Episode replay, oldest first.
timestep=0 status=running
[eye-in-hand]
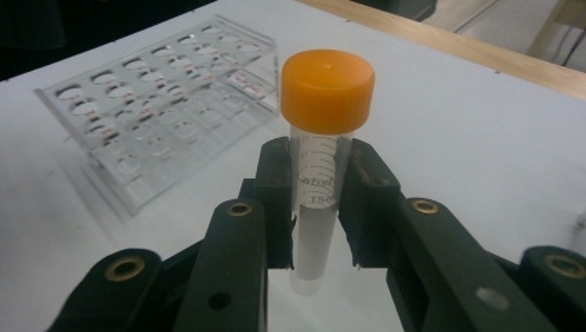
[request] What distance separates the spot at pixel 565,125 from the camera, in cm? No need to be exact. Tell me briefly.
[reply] About 27 centimeters from the camera.
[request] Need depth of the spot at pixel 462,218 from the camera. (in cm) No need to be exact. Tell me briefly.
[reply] Depth: 21 centimeters.
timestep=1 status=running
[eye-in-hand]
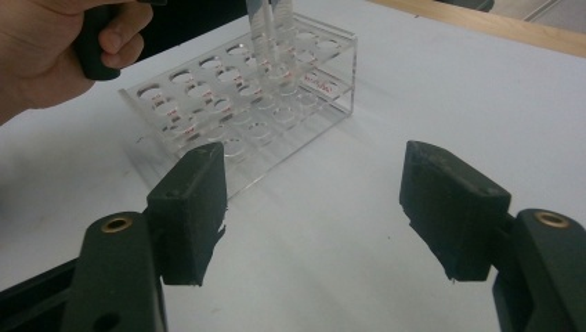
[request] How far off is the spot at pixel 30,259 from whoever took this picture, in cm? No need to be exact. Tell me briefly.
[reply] Around 20 centimeters.
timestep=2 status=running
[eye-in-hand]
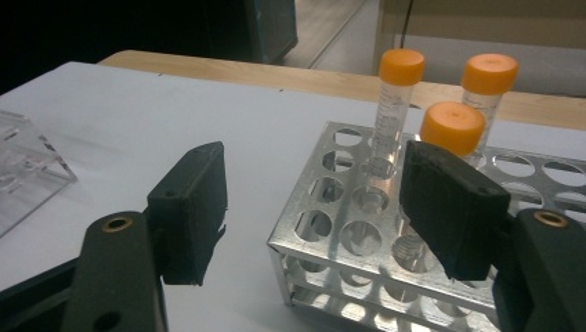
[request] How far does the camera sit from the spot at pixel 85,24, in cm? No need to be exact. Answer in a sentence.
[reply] It's about 106 centimeters away.
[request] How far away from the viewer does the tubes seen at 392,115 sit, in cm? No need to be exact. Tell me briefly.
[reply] Roughly 16 centimeters from the viewpoint.
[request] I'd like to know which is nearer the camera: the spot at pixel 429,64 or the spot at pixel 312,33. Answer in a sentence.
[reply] I'd say the spot at pixel 429,64.
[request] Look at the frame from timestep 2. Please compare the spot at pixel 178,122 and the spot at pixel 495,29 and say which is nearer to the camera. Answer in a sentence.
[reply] The nearer one is the spot at pixel 178,122.
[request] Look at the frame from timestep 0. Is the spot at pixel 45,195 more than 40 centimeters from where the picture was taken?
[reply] No.
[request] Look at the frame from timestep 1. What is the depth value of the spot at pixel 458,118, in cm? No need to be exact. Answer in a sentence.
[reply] That's 25 centimeters.
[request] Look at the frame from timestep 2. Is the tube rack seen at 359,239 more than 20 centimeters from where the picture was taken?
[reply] No.
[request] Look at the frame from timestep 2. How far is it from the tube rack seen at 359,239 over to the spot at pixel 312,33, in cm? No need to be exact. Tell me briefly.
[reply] About 244 centimeters.
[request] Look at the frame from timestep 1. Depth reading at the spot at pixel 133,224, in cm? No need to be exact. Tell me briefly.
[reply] 7 centimeters or so.
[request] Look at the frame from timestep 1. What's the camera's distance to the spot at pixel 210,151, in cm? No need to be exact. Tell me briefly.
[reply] Roughly 9 centimeters.
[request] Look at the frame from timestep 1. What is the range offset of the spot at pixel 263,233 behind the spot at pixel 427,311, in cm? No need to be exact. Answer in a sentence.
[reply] The spot at pixel 263,233 is 4 centimeters farther back.
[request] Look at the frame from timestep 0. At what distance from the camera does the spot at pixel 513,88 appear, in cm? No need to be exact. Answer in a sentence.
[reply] The spot at pixel 513,88 sits about 30 centimeters away.
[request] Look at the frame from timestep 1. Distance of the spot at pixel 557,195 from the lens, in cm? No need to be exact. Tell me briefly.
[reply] Close to 20 centimeters.
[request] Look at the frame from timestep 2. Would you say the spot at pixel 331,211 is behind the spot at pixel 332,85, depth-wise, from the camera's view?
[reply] No.
